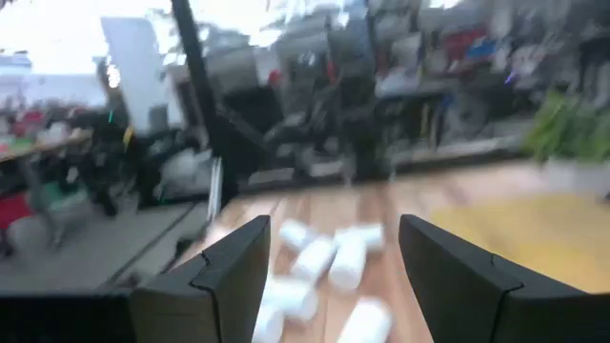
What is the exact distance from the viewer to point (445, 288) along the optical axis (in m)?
0.075

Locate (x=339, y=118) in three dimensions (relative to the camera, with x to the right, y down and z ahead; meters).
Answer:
(0.065, -0.107, 0.606)

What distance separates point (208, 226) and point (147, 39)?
314.4cm

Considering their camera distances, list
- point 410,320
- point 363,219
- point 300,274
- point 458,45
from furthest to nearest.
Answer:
point 458,45, point 363,219, point 300,274, point 410,320

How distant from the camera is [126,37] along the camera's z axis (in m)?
2.981

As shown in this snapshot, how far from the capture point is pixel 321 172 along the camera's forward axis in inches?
30.96

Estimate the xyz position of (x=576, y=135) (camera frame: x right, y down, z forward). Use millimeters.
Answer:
(437, -61, 496)

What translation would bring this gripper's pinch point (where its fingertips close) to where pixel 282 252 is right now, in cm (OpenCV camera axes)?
(-5.0, 11.2, 39.7)

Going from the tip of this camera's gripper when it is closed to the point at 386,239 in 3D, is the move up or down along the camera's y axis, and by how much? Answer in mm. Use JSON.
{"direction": "down", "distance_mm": 87}

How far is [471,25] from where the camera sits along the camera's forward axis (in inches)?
88.68

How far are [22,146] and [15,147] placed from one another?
0.175 ft

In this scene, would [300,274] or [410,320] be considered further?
[300,274]

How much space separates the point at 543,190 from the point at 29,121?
405.4cm

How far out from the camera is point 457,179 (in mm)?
669

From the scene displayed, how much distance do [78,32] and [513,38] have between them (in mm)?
4022

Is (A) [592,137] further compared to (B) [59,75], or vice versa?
(B) [59,75]

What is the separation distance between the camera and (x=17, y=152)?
241.0cm

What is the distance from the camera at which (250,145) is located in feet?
2.661

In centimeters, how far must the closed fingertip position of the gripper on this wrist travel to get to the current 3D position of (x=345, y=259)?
30.1

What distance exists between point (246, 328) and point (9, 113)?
4.337 meters

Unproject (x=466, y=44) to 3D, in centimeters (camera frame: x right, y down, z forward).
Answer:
(118.9, -95.9, 228.1)

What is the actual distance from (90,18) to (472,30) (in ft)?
11.779

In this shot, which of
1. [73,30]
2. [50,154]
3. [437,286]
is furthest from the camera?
[73,30]

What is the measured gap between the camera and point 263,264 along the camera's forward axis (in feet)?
0.306

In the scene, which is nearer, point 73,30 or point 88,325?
point 88,325

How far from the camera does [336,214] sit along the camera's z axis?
0.608 m

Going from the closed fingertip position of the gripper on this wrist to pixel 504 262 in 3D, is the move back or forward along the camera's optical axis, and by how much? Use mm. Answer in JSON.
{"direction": "back", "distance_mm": 40}
